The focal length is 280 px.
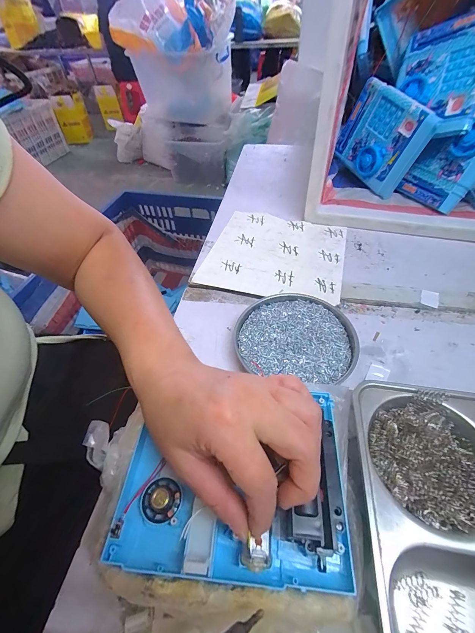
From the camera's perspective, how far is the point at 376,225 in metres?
0.481

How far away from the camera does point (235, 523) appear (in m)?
0.167

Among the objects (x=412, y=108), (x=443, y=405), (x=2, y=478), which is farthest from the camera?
(x=412, y=108)

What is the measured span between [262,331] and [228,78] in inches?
96.51

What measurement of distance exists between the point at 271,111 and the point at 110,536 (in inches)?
88.26

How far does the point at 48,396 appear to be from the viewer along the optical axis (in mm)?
345

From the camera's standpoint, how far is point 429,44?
0.451 metres

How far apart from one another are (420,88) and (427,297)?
364 millimetres

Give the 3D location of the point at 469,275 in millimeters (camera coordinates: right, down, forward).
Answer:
(334, -59, 399)

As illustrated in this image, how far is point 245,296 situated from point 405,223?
30.9cm

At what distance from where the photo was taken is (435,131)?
1.423ft

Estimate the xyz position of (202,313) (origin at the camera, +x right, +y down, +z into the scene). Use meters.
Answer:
(-0.049, -0.004, 0.385)

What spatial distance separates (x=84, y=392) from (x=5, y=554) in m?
0.187

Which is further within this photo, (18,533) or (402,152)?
(402,152)

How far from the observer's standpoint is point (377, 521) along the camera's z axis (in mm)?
194

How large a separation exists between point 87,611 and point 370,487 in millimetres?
220

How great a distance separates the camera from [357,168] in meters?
0.534

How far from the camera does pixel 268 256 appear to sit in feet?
1.467

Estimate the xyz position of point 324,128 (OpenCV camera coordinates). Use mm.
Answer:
(131, -281, 414)

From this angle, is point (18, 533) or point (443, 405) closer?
point (443, 405)

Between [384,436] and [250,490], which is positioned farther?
[384,436]

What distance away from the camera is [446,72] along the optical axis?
1.413 ft

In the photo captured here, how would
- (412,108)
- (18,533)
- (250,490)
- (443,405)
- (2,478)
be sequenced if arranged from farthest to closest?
(412,108) > (18,533) > (2,478) > (443,405) > (250,490)
